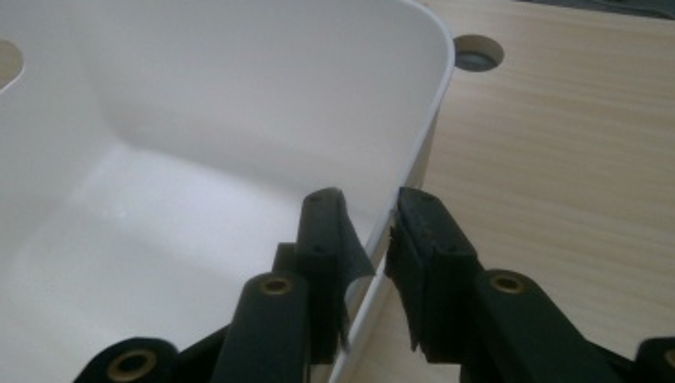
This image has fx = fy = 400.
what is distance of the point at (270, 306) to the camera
2.5 inches

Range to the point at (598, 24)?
13.9 inches

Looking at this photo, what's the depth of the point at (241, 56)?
9.4 inches

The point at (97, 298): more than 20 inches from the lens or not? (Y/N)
N

